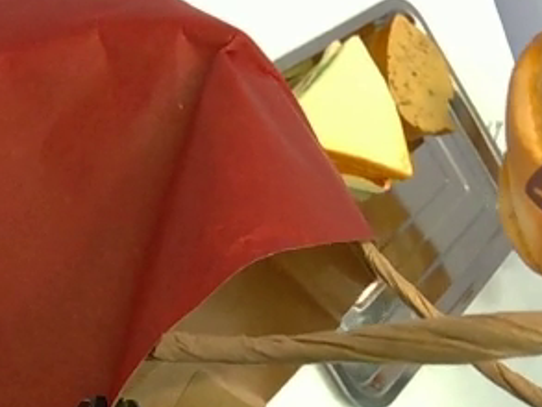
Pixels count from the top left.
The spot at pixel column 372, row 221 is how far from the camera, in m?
0.603
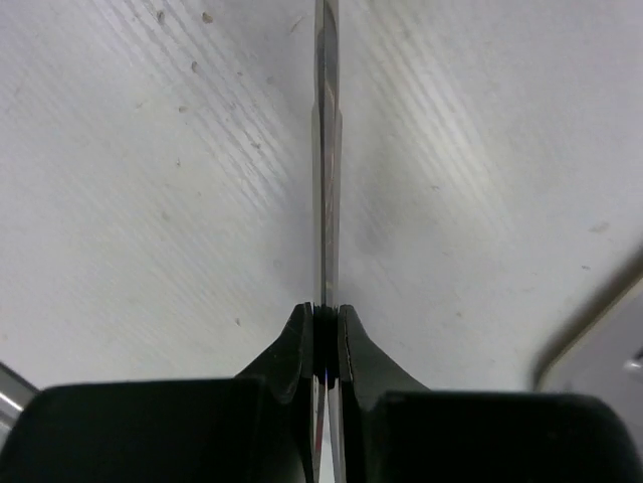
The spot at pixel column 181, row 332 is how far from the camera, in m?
0.186
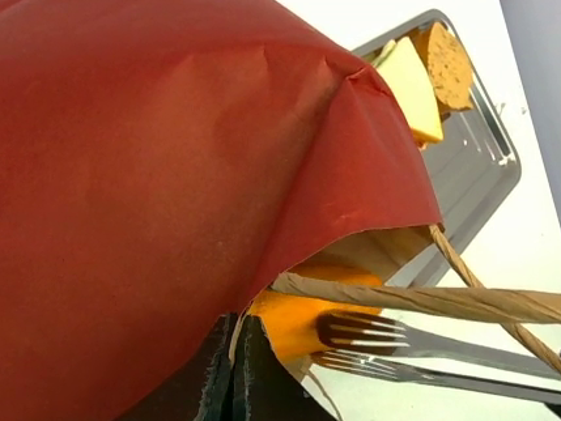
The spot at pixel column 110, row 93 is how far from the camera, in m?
0.160
